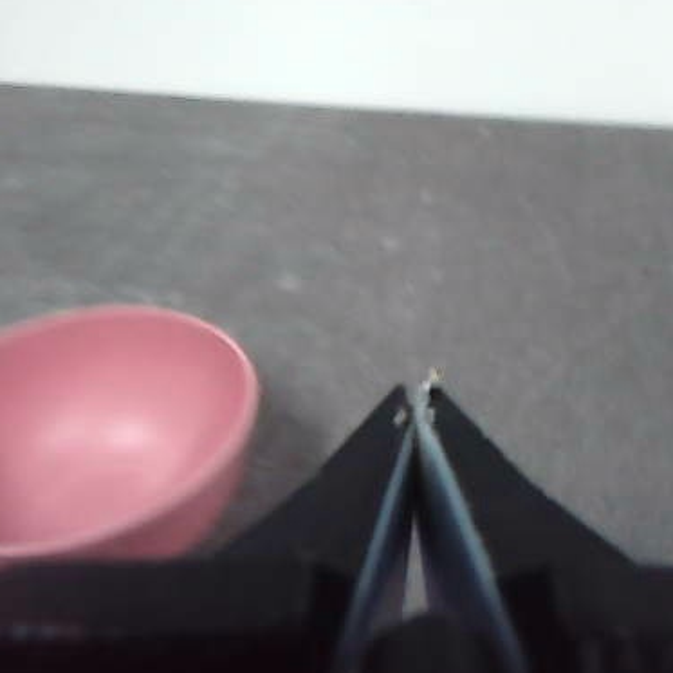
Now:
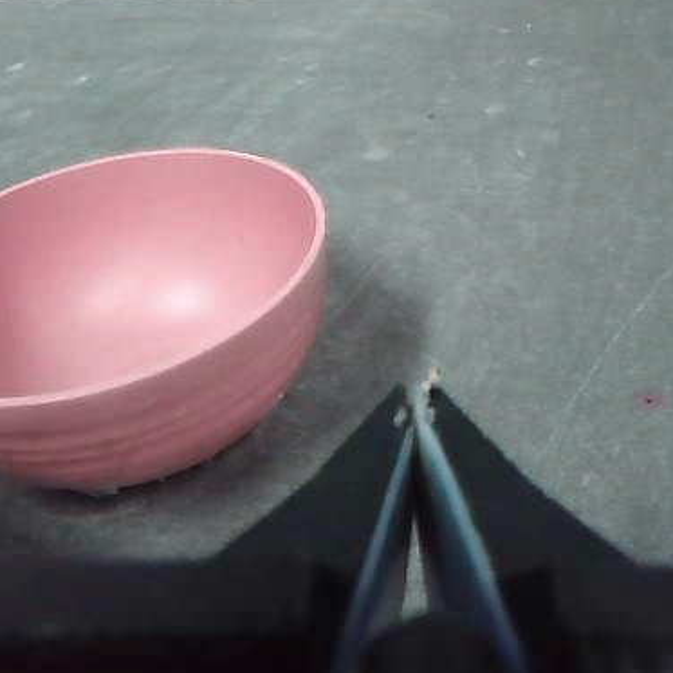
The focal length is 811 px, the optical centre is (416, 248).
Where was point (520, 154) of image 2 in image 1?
[411, 291]
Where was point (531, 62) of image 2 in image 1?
[424, 197]
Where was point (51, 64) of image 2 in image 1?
out of view
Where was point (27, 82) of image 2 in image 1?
out of view
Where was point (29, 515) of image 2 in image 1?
hidden
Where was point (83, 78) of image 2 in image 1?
[15, 181]
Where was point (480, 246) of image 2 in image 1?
[374, 380]
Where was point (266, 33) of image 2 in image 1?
[189, 144]
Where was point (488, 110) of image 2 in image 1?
[385, 244]
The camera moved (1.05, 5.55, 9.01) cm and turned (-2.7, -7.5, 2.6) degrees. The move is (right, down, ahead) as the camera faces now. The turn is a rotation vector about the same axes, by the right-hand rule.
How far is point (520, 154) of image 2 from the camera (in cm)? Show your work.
Same point in image 1: (411, 291)
Lens distortion: small
Without the rotation = (411, 291) rotated by (2.7, 7.5, -2.6) degrees = (519, 251)
Disparity in y = 251 - 154 = 97 px
Pixels from centre = 251 - 248 = 3 px
Depth = (focal length * move down - pixels from centre * move ahead) / disparity = (811 * 5.55 - 3 * 9.01) / 97 = (4501.05 - 27.03) / 97 = 4474.02 / 97 = 46.1 cm
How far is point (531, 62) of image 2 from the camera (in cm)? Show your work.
Same point in image 1: (424, 197)
Lens distortion: small
Without the rotation = (424, 197) rotated by (2.7, 7.5, -2.6) degrees = (528, 155)
Disparity in y = 155 - 62 = 93 px
Pixels from centre = 155 - 248 = -93 px
Depth = (focal length * move down - pixels from centre * move ahead) / disparity = (811 * 5.55 - (-93) * 9.01) / 93 = (4501.05 - (-837.93)) / 93 = 5338.98 / 93 = 57.4 cm
